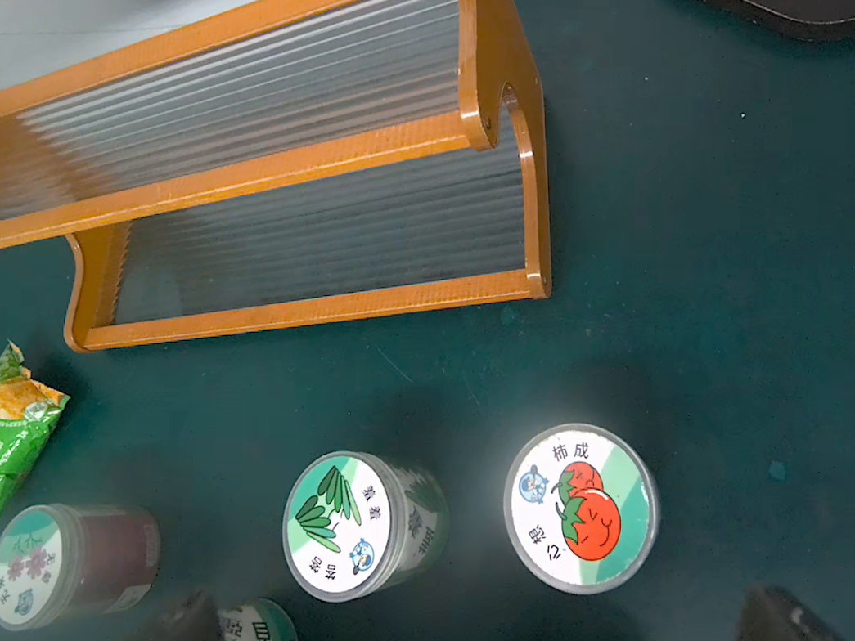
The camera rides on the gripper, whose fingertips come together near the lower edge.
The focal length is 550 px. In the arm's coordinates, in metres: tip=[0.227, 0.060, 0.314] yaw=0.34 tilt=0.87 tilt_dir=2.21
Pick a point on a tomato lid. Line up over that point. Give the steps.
Tomato lid: at (579, 495)
Spot straight below the gripper: (614, 564)
Gap right in the image ≈ -0.015 m
Gap up in the image ≈ 0.033 m
Image right, in the arm's axes = (cos(yaw), sin(yaw)) = (cos(0.34), sin(0.34)) = (0.943, 0.333)
Image up, in the arm's axes = (-sin(yaw), cos(yaw)) = (-0.333, 0.943)
Move = gap right * image right + gap up * image up = -0.015 * (0.943, 0.333) + 0.033 * (-0.333, 0.943) = (-0.025, 0.026) m
New position = tip + move = (0.227, 0.060) + (-0.025, 0.026) = (0.202, 0.086) m
Distance to move = sqrt((-0.025)^2 + 0.026^2) = 0.036 m
Lined up already (within 0.02 m)? 0.036 >= 0.02, so no
